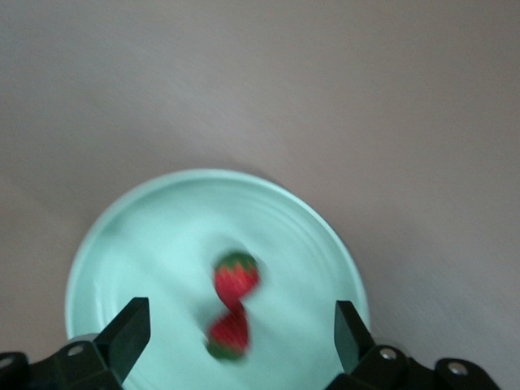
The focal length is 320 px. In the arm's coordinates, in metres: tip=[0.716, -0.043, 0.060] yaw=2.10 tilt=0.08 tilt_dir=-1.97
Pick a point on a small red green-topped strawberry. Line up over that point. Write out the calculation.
Small red green-topped strawberry: at (236, 276)
Where the gripper would land: (251, 286)
Error right in the picture ≈ -0.009 m
Error up in the picture ≈ 0.008 m
Picture right, in the arm's axes = (cos(yaw), sin(yaw)) = (cos(2.10), sin(2.10)) = (-0.505, 0.863)
Picture up, in the arm's axes = (-sin(yaw), cos(yaw)) = (-0.863, -0.505)
Move = error right × picture right + error up × picture up = -0.009 × (-0.505, 0.863) + 0.008 × (-0.863, -0.505) = (-0.002, -0.012) m
Goal = tip + move = (0.716, -0.043) + (-0.002, -0.012) = (0.714, -0.055) m
Distance to move = √((-0.002)² + (-0.012)²) = 0.012 m
Lined up before moving (within 0.02 m)? 0.012 < 0.02, so yes
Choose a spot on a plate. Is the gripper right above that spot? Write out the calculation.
Plate: at (154, 247)
Where the gripper would land: (251, 286)
Error right in the picture ≈ -0.069 m
Error up in the picture ≈ 0.026 m
Picture right, in the arm's axes = (cos(yaw), sin(yaw)) = (cos(2.10), sin(2.10)) = (-0.505, 0.863)
Picture up, in the arm's axes = (-sin(yaw), cos(yaw)) = (-0.863, -0.505)
Move = error right × picture right + error up × picture up = -0.069 × (-0.505, 0.863) + 0.026 × (-0.863, -0.505) = (0.012, -0.073) m
Goal = tip + move = (0.716, -0.043) + (0.012, -0.073) = (0.728, -0.116) m
Distance to move = √(0.012² + (-0.073)²) = 0.074 m
Lined up (within 0.02 m)? 0.074 ≥ 0.02, so no
